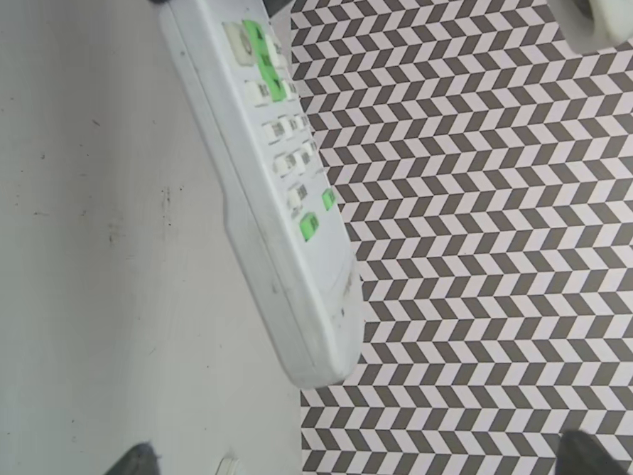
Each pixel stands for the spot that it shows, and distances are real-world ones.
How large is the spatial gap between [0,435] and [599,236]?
0.58 meters

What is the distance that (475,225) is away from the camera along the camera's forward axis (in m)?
0.59

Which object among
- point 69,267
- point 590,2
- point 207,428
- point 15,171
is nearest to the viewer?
point 590,2

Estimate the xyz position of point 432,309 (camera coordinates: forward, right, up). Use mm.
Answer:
(600, 149, -83)

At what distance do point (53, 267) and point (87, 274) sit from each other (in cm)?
2.5

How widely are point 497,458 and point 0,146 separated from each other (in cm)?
56.5

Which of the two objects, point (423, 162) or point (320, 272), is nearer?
point (320, 272)

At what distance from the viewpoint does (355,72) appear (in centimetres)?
65.8

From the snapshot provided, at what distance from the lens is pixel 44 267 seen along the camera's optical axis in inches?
10.33

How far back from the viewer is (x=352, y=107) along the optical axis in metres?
0.66

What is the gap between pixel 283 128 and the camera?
5.07 inches

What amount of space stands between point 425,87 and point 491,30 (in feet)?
0.37

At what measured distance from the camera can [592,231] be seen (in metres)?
0.55

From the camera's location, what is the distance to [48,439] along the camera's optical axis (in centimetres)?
26.3

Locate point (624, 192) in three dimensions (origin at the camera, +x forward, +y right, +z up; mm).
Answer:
(543, 367, 53)

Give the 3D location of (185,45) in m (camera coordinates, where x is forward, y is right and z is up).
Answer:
(0.109, -0.030, 0.042)

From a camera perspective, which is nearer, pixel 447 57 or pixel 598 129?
pixel 598 129

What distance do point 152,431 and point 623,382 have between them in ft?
1.62

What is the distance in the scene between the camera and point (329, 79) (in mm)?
668

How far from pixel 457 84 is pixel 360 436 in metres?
0.45

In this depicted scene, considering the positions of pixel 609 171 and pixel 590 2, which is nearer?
pixel 590 2

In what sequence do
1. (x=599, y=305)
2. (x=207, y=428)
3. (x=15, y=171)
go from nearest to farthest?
(x=15, y=171) < (x=207, y=428) < (x=599, y=305)

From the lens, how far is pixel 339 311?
125 millimetres
